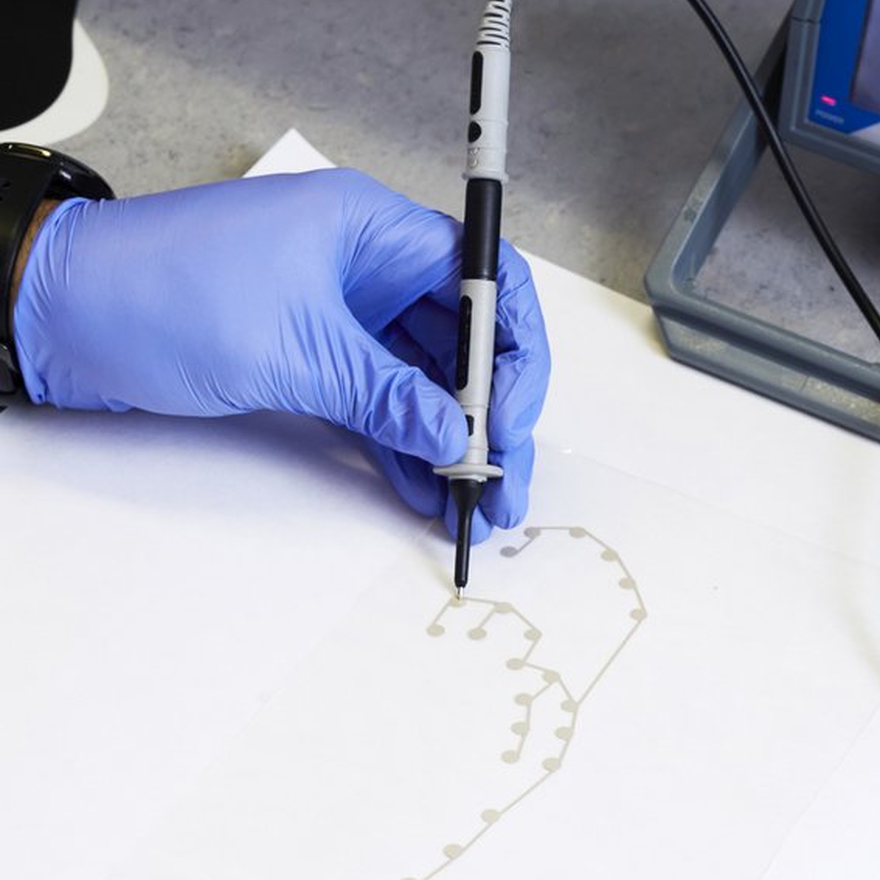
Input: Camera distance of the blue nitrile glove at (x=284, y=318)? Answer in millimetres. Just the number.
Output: 837
